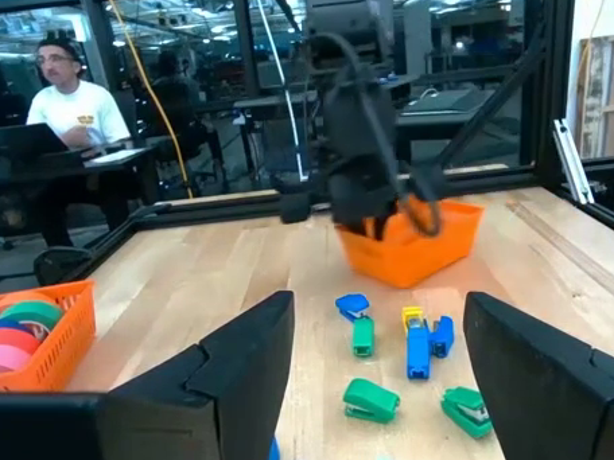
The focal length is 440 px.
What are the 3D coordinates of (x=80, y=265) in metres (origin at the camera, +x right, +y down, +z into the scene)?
(-0.326, 0.052, 0.650)

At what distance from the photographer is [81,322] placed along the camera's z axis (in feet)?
1.468

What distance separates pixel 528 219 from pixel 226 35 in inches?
112.59

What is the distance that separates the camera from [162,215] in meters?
0.824

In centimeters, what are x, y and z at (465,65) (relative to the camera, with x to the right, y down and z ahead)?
(112.2, -116.7, 301.2)

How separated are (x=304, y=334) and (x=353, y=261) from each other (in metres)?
0.135

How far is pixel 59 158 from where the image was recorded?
2054 mm

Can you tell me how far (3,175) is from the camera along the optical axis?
2.047m

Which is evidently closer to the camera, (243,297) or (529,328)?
(529,328)

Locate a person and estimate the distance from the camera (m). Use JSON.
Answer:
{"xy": [72, 116], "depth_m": 2.174}

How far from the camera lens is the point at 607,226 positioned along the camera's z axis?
567 millimetres

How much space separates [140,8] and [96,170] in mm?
1648

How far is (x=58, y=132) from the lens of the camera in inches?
85.12

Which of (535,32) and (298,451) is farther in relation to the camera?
(535,32)

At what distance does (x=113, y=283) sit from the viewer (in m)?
0.603

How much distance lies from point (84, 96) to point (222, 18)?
1.224 metres

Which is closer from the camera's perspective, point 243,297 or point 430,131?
point 243,297

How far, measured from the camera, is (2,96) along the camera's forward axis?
3.367 m
